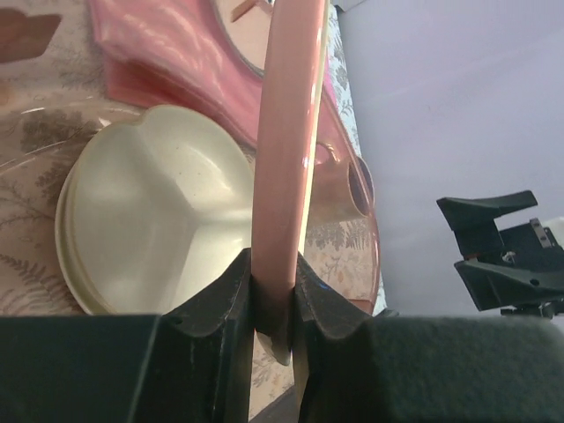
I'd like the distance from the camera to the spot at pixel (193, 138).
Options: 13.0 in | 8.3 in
13.0 in
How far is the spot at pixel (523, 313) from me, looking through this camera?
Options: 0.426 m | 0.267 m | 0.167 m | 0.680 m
0.426 m
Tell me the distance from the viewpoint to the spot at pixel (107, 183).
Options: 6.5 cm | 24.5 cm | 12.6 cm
24.5 cm
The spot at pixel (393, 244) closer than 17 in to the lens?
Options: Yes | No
No
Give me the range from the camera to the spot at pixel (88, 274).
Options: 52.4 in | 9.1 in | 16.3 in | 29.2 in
9.1 in
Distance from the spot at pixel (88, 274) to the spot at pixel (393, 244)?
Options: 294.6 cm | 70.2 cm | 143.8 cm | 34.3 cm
70.2 cm
